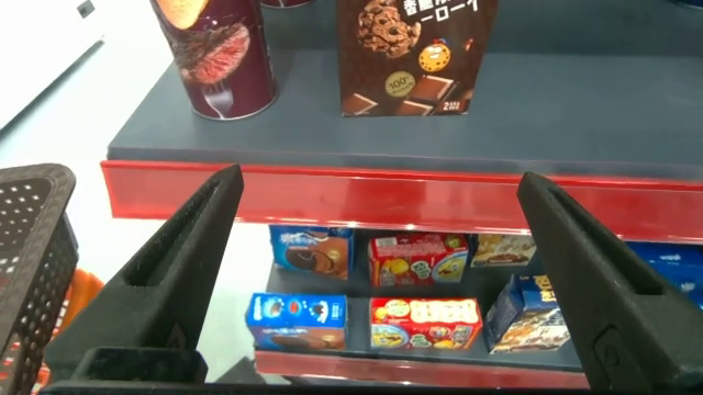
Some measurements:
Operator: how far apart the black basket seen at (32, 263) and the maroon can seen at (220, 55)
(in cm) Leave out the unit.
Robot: 20
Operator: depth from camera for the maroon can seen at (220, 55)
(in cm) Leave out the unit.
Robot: 21
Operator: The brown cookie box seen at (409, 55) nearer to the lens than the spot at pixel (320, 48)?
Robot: Yes
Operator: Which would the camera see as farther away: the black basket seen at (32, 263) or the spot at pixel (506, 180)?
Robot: black basket seen at (32, 263)
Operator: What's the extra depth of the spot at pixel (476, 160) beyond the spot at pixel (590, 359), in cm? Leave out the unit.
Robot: 13
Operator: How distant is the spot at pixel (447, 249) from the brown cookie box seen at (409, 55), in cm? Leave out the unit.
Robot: 34
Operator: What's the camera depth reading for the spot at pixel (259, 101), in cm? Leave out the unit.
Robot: 25
